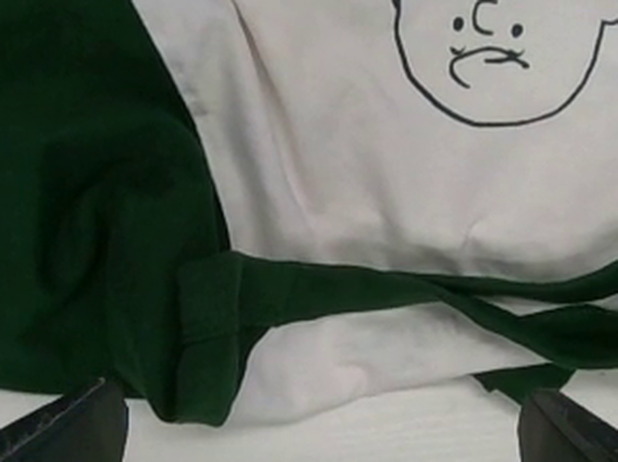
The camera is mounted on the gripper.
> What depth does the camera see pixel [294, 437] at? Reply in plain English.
The z-distance from the camera to pixel [294, 437] is 0.332 m.
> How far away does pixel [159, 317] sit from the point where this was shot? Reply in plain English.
From the viewpoint of this photo, pixel [159, 317] is 0.267 m away.
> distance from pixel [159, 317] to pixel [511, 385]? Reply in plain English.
Straight-line distance, pixel [159, 317] to pixel [511, 385]: 0.154 m.
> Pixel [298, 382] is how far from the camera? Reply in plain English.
Looking through the camera, pixel [298, 382] is about 0.331 m away.
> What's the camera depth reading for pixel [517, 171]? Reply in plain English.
The camera is separated from pixel [517, 171] by 0.331 m.
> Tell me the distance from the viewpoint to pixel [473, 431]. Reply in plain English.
Pixel [473, 431] has a depth from the camera of 0.349 m.
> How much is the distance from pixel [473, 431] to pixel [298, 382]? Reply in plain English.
A straight line from pixel [473, 431] to pixel [298, 382] would be 0.082 m long.
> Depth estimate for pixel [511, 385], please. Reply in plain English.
Pixel [511, 385] sits 0.337 m from the camera.
